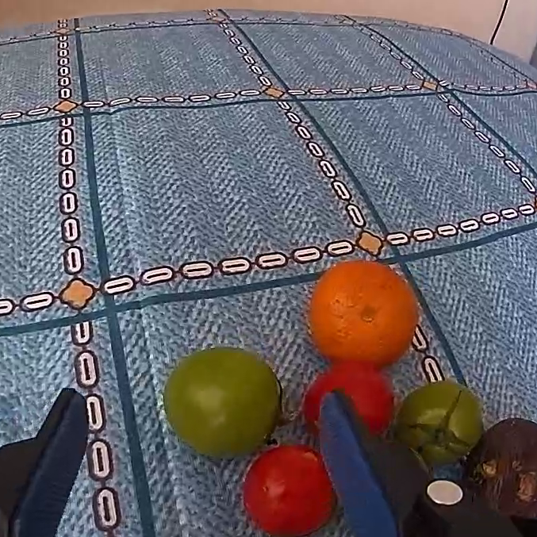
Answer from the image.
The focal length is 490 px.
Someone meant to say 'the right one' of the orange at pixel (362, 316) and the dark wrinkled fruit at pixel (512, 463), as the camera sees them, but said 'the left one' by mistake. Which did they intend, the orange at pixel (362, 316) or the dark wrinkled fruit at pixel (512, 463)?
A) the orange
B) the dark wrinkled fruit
B) the dark wrinkled fruit

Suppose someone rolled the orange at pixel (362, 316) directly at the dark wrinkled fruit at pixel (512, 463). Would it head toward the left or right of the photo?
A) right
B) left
A) right

